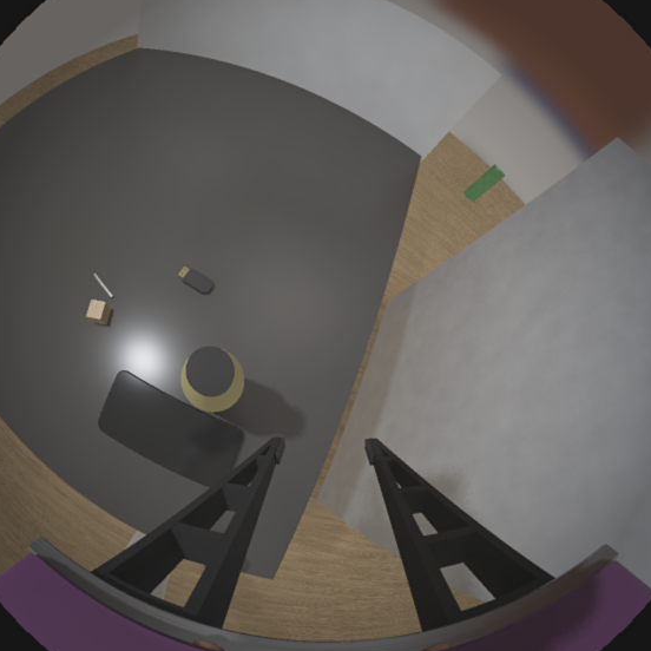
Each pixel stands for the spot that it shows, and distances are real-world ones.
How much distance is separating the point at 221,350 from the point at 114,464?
22.2 cm

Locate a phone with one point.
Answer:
[169, 431]

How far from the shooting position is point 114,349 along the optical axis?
237mm

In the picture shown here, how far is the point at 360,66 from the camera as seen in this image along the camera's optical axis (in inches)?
18.21

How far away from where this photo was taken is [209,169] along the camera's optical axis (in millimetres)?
357

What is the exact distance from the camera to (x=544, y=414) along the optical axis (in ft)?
1.160

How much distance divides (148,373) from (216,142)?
41.4cm

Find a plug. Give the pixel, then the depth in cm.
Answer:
(196, 280), 29.3 cm

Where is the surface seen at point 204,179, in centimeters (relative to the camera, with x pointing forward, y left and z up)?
(34.8, 19.1, 23.1)

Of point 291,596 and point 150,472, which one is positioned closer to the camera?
point 150,472

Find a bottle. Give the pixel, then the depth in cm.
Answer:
[212, 379], 14.4 cm

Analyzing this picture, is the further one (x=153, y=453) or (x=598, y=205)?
(x=598, y=205)

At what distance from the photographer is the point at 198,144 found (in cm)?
36.5

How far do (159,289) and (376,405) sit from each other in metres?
0.845

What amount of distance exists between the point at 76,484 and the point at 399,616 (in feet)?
5.681

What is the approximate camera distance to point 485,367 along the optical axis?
561mm

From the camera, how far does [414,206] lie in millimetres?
1776

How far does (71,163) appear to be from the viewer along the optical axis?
0.255m

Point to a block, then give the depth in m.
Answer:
[98, 311], 0.222 m

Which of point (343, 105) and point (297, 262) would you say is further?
point (343, 105)

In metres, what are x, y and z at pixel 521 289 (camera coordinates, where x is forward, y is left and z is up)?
(0.544, -0.499, 0.091)
